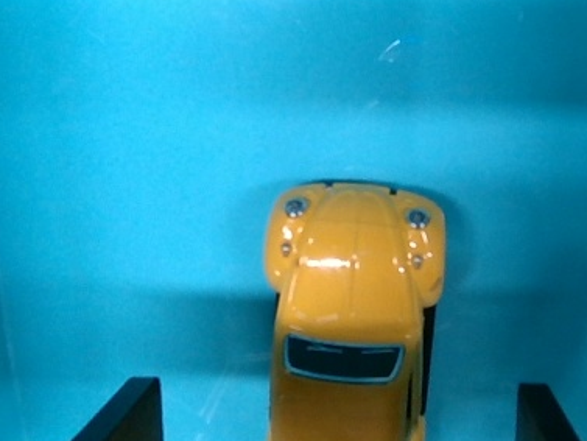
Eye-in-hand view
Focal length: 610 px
Q: Compute the left/right, up/down and forward/back components of the move to the car at x=343, y=323, in the hand frame.
A: 0.1 inches to the right, 1.1 inches up, 0.3 inches back
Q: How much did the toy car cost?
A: Can't tell from the photo.
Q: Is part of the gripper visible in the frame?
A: Yes, at the bottom corners.
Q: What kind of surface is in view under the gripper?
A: It's a smooth, bright blue surface with a few light scuffs.
